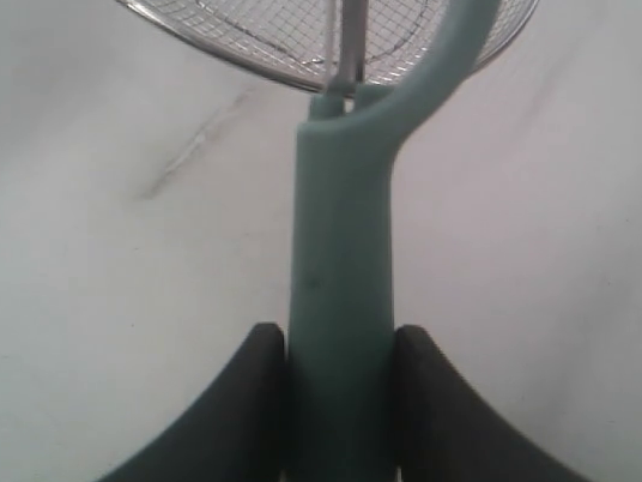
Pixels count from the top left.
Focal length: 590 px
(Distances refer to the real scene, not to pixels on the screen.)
Operator: What's the straight distance from the spot at [271, 259] over to the spot at [129, 245]?
Robot: ~7.1 cm
Operator: What's the camera depth reading for the spot at [129, 245]?
Robot: ~30.3 cm
Operator: In this picture, how far from the camera is the spot at [265, 293]?
Robot: ~30.5 cm
Operator: What's nearer the camera in this picture, the spot at [380, 447] or the spot at [580, 54]?
Robot: the spot at [380, 447]
Operator: If I'm looking through this camera, how far away is the spot at [158, 248]?
Robot: ~30.4 cm
Operator: At what distance from the camera does the spot at [43, 281] appear?
Robot: ~29.6 cm
Operator: Range to the spot at [271, 259]?
Robot: ~30.8 cm
Operator: What is the Euclidean distance between the spot at [380, 447] and the spot at [43, 281]?
Robot: ~24.1 cm
